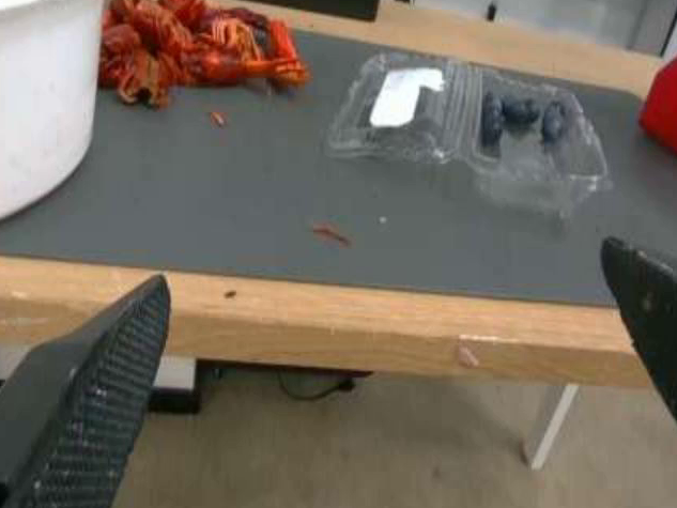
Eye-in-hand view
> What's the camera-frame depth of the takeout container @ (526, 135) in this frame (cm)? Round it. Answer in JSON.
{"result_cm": 50}
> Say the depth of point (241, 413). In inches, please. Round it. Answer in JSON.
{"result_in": 48}
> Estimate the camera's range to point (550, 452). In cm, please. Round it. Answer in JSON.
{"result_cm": 132}
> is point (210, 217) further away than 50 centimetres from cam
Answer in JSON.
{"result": false}
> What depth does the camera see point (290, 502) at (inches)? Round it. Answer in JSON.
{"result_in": 43}
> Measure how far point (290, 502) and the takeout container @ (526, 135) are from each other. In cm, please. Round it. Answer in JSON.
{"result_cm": 80}
